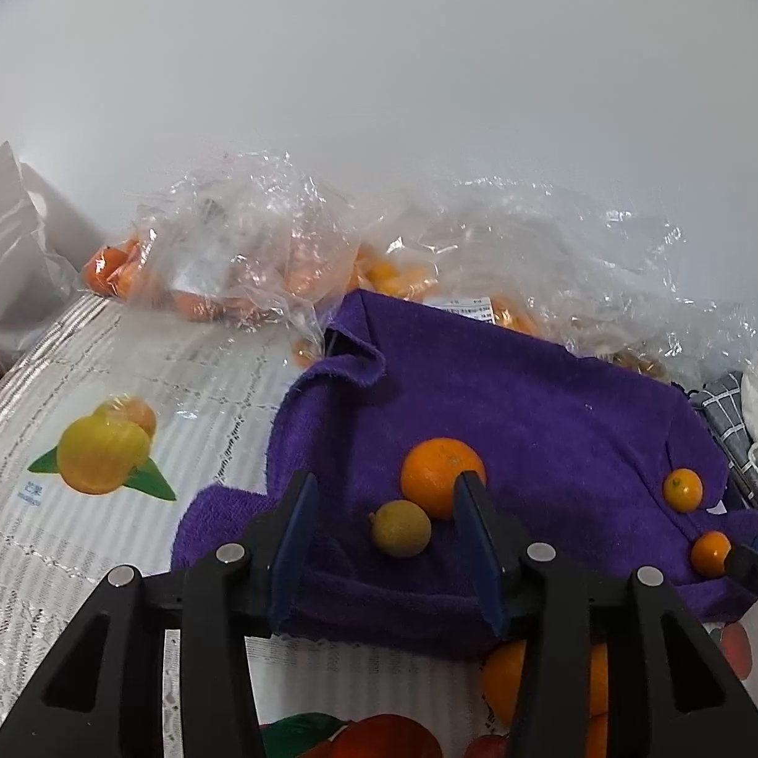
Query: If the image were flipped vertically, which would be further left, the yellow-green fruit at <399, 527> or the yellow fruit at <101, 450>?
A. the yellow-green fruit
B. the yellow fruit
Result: B.
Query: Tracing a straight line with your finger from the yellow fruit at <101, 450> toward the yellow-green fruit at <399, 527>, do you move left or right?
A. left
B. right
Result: B.
